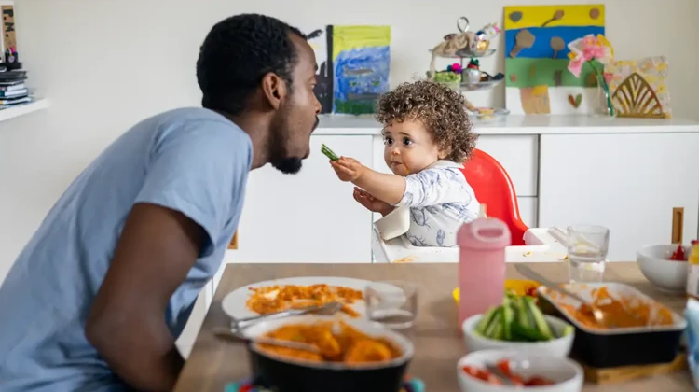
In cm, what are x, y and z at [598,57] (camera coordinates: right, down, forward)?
(100, -55, 346)

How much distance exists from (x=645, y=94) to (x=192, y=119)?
2.58m

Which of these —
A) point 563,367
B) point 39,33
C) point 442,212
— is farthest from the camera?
point 39,33

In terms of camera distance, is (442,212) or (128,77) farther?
(128,77)

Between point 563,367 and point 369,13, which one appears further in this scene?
point 369,13

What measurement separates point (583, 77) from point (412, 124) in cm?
149

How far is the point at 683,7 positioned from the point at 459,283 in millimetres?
2765

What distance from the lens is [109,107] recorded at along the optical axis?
362cm

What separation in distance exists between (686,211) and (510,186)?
3.64 ft

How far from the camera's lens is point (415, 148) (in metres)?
2.44

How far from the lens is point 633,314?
48.1 inches

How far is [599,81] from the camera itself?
356 cm

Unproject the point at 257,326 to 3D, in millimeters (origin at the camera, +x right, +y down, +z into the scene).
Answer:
(-119, 169, 1126)

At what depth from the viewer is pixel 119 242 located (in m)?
1.19

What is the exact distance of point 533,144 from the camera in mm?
3213

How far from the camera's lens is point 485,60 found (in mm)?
3643

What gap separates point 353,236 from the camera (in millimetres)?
3268

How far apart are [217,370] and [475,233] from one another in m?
0.41

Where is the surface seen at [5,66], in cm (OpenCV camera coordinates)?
(-133, -50, 334)

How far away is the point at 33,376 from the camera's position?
4.39 feet

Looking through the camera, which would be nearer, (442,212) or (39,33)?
(442,212)

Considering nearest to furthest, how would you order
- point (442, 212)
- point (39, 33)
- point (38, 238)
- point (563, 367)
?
point (563, 367), point (38, 238), point (442, 212), point (39, 33)

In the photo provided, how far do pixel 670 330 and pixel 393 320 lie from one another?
40 centimetres
